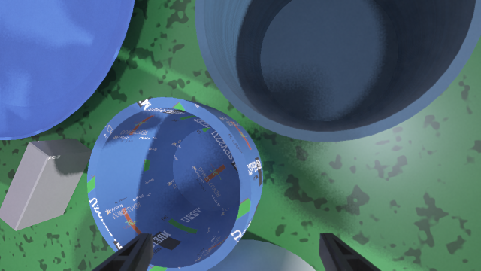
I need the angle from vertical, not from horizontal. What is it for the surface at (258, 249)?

Approximately 0 deg.

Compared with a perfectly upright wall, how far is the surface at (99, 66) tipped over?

Approximately 56 deg.

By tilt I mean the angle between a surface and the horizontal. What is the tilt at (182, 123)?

Approximately 75 deg.

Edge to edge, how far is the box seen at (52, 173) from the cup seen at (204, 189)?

Approximately 51mm.

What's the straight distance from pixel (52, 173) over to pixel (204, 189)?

Approximately 97mm.

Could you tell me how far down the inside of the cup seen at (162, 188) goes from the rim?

Approximately 61mm.

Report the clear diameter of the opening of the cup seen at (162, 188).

Approximately 73mm.

